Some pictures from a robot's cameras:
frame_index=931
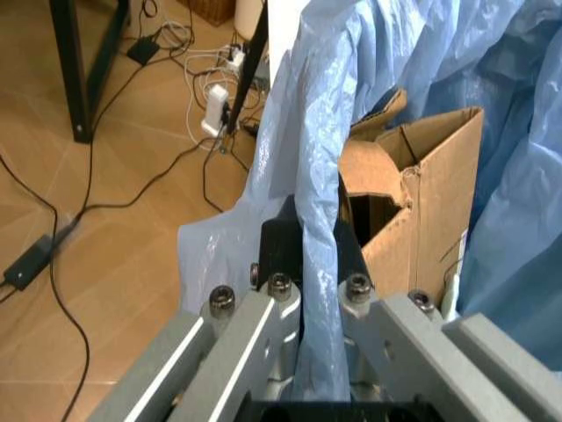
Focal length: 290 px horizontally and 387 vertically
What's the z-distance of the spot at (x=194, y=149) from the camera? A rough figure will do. approximately 126cm
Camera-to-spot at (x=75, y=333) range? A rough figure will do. approximately 79cm
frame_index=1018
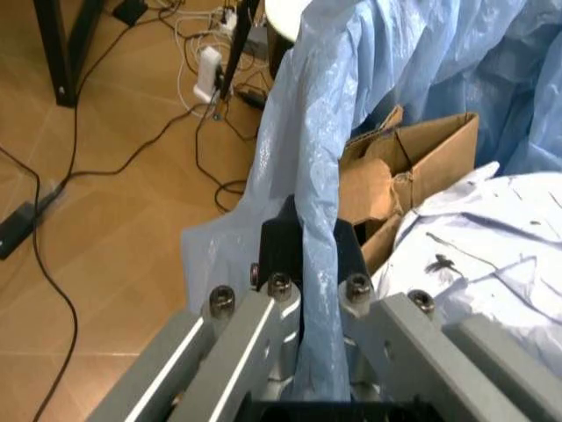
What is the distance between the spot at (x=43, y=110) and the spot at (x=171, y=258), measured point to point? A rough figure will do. approximately 61cm
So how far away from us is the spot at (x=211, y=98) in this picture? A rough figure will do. approximately 127cm
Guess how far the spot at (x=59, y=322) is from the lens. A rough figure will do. approximately 74cm
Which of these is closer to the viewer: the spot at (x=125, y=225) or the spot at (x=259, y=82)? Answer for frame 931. the spot at (x=125, y=225)
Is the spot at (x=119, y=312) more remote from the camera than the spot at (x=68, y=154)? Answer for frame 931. nope
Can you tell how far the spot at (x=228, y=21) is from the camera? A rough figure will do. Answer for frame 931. approximately 190cm
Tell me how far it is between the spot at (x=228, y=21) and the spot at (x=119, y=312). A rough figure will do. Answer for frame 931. approximately 159cm
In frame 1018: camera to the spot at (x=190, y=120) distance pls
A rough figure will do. approximately 120cm
